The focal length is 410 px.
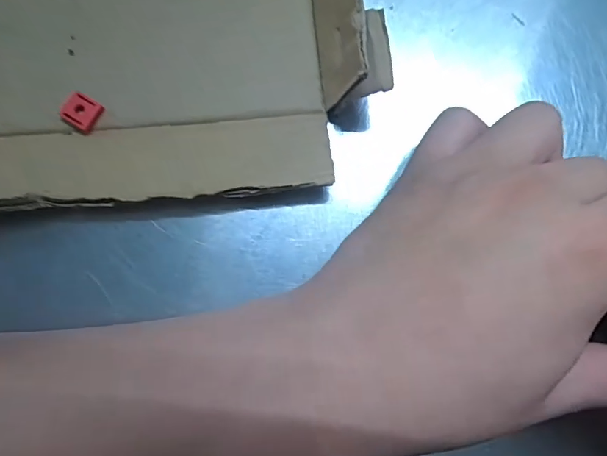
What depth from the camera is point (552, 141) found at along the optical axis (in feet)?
0.487

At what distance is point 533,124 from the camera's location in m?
0.148

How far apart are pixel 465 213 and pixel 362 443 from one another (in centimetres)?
7.0

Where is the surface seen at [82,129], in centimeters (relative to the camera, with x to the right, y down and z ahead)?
(-9.1, -4.1, 17.0)

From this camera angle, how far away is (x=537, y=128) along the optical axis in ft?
0.483

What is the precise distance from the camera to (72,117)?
170 mm

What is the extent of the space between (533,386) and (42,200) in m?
0.180

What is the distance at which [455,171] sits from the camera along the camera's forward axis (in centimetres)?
14.1

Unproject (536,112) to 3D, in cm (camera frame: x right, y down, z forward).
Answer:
(8.4, -4.2, 14.8)

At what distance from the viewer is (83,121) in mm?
169

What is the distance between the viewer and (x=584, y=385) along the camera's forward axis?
5.01 inches

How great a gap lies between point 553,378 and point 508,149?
0.074 metres

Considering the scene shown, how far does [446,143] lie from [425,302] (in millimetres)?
69

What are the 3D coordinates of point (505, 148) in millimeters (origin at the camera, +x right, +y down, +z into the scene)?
(70, -28, 142)

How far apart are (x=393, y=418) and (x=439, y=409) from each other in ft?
0.043

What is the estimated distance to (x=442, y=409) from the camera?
0.111 m

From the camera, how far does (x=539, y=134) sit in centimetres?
14.7

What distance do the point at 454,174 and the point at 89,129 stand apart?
147 millimetres
